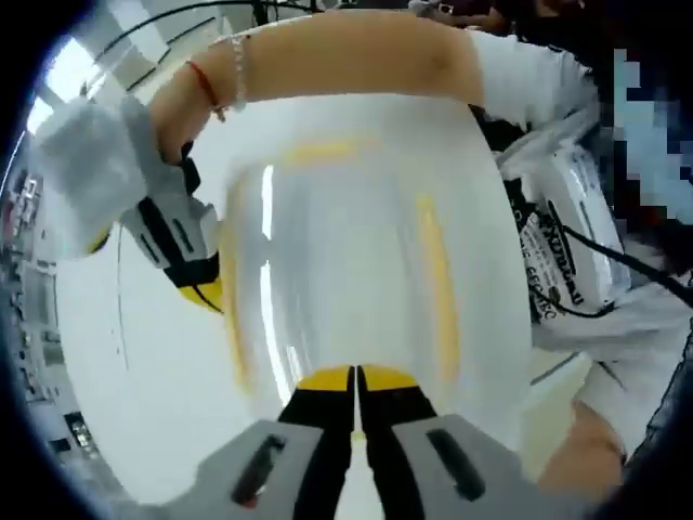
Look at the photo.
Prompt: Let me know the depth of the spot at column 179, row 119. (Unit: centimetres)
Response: I'd estimate 8.2 centimetres.

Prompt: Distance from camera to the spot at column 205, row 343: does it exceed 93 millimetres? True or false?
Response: true

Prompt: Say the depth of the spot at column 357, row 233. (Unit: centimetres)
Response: That's 21.3 centimetres.

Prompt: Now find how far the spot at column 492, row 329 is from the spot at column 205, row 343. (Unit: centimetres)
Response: It's about 30.7 centimetres.

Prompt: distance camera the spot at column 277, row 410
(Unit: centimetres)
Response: The depth is 18.8 centimetres.

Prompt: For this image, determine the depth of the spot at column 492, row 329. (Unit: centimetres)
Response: It's about 19.5 centimetres away.

